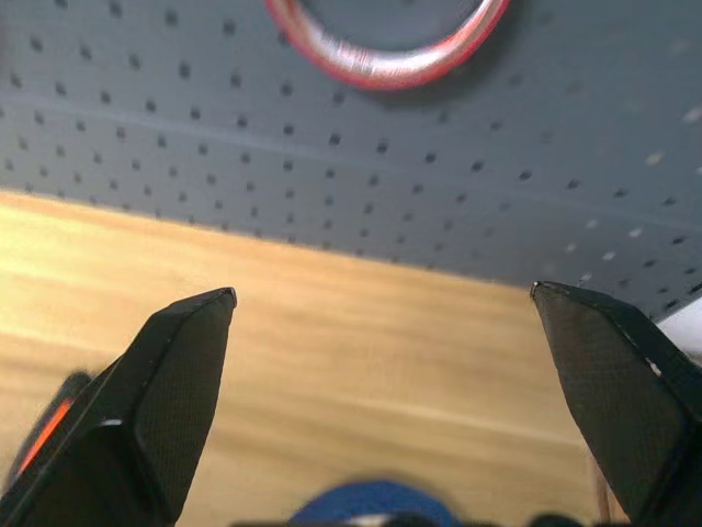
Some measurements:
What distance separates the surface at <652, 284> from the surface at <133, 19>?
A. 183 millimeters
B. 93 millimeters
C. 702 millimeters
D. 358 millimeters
D. 358 millimeters
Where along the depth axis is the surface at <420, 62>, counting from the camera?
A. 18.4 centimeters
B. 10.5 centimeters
A. 18.4 centimeters
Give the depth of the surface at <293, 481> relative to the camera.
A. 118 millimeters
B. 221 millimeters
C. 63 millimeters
B. 221 millimeters
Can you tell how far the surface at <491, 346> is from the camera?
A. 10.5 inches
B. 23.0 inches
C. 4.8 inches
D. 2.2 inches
A. 10.5 inches
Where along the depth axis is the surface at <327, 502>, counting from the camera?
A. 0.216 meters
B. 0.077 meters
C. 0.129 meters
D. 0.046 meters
A. 0.216 meters
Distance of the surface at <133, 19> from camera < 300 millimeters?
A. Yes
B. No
A. Yes
